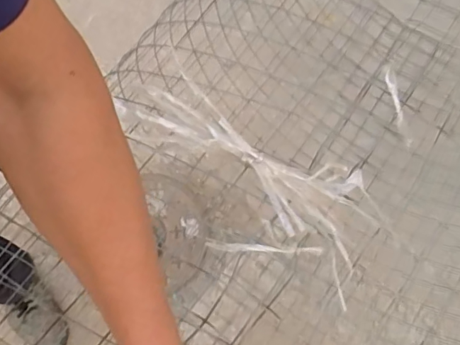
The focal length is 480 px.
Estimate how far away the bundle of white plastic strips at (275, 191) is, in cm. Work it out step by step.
Edges: (114, 97), (356, 246)
Actual span ≈ 31.2 cm
Span in the image = sqrt((356 - 114)^2 + (246 - 97)^2) = 284 px
Depth = focal length * actual span / span in the image = 480 * 31.2 / 284 = 52.7 cm
